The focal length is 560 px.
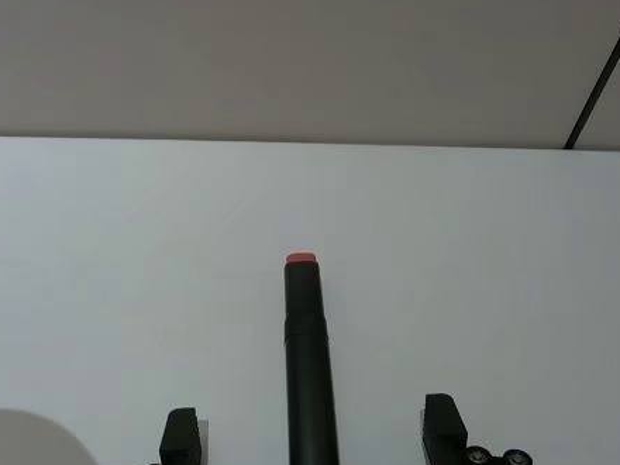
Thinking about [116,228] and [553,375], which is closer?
[553,375]

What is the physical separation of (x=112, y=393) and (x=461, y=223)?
0.531ft

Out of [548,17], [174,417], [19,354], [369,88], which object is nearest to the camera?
[174,417]

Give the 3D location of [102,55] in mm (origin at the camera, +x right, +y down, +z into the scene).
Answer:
(-90, -76, 241)

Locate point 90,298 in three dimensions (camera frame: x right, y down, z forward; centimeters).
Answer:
(-8.8, 2.6, 22.0)

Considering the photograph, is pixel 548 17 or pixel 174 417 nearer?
pixel 174 417

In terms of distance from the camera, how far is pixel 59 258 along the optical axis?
0.232 metres

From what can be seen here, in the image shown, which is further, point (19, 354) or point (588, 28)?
point (588, 28)

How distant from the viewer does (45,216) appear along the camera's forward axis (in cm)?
24.5

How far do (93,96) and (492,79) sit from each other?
182mm

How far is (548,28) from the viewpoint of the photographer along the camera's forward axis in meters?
0.231

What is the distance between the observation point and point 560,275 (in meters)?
0.235

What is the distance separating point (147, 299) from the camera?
220 millimetres

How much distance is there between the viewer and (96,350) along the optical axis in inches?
8.10

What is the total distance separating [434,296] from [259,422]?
0.087 metres

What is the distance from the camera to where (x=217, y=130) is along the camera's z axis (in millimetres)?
273

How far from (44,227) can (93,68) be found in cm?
7.4

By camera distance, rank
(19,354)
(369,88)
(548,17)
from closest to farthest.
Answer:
(19,354)
(548,17)
(369,88)

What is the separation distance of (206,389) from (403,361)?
0.074m

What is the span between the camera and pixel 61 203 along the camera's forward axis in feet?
0.818

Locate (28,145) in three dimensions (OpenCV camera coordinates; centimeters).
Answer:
(-13.9, -4.3, 27.1)

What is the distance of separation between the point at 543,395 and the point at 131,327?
157 mm

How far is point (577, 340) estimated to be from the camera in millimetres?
217
